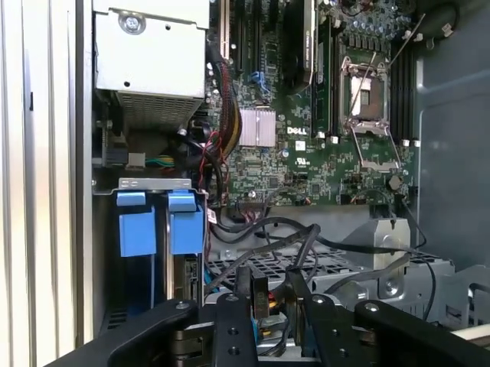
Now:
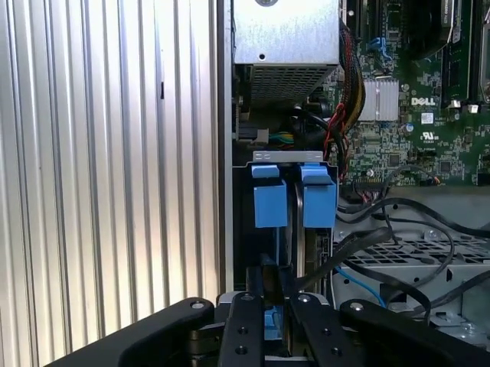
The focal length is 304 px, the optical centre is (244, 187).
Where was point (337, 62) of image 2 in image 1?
[203, 96]
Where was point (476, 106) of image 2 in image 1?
[336, 138]
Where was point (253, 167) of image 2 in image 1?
[119, 195]
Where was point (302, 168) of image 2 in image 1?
[170, 195]
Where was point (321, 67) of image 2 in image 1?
[188, 99]
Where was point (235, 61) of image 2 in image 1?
[97, 86]
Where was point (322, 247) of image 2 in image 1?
[191, 272]
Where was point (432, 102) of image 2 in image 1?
[304, 132]
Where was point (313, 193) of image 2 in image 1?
[180, 220]
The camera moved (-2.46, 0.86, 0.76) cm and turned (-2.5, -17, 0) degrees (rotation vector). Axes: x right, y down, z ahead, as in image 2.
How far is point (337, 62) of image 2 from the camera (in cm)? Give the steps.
Same point in image 1: (203, 96)
Lens distortion: small
Without the rotation = (203, 96) rotated by (2.5, 17, 0) degrees = (294, 81)
Parallax in x = 294 - 337 = -43 px
Pixels from centre = 294 - 244 = 50 px
Depth = (focal length × move right - pixels from centre × move ahead) / parallax = (304 × (-2.46) - 50 × 0.76) / (-43) = (-747.84 - 38) / (-43) = -785.84 / (-43) = 18.3 cm
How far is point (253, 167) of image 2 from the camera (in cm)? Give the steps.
Same point in image 1: (119, 195)
Lens distortion: small
Without the rotation = (119, 195) rotated by (2.5, 17, 0) degrees = (216, 182)
Parallax in x = 216 - 253 = -37 px
Pixels from centre = 216 - 244 = -28 px
Depth = (focal length × move right - pixels from centre × move ahead) / parallax = (304 × (-2.46) - (-28) × 0.76) / (-37) = (-747.84 - (-21.28)) / (-37) = -726.56 / (-37) = 19.6 cm
